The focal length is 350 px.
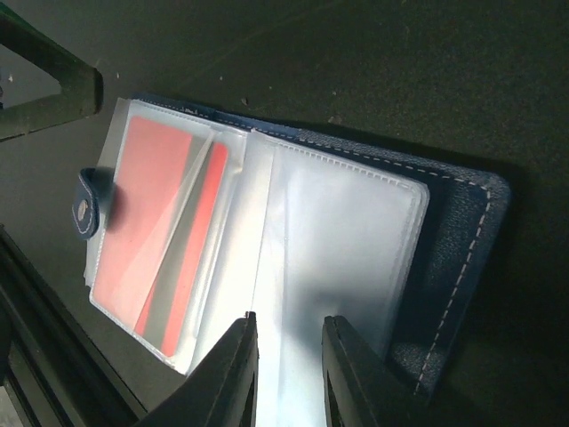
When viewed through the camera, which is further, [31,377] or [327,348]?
[31,377]

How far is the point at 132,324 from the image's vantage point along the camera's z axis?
0.474ft

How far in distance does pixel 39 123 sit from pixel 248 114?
81mm

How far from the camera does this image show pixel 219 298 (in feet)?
0.398

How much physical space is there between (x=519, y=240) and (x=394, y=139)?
0.131 feet

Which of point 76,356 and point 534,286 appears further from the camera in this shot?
point 76,356

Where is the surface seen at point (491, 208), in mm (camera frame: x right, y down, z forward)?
(49, -1, 81)

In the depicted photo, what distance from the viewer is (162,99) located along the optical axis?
158 mm

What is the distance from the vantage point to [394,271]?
3.36 inches

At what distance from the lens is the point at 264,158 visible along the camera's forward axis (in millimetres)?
110

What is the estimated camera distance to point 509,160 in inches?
3.20

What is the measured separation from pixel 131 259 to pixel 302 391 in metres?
0.086

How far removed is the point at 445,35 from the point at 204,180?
8.5 centimetres

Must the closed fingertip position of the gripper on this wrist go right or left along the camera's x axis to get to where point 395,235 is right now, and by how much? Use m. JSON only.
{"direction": "right", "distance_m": 0.025}

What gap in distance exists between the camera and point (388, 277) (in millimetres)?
86

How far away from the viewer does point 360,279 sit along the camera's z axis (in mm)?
90

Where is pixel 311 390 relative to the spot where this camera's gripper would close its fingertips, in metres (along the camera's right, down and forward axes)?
(0.006, 0.017, 0.004)

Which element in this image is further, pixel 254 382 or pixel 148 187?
pixel 148 187

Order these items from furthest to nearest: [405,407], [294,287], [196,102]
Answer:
[196,102] > [294,287] > [405,407]

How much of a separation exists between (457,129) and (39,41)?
14.1 cm

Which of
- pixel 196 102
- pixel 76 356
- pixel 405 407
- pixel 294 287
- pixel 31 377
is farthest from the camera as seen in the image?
pixel 31 377

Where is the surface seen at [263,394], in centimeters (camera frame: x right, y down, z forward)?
(-0.5, 5.8, 11.1)

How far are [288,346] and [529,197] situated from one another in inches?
2.92

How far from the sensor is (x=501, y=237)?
8.2cm

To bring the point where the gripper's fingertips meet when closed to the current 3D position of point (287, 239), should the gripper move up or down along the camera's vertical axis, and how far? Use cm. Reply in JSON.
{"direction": "up", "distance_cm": 2.6}

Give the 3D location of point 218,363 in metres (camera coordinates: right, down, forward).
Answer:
(-0.012, 0.028, 0.066)

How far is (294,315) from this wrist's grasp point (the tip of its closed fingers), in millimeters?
8
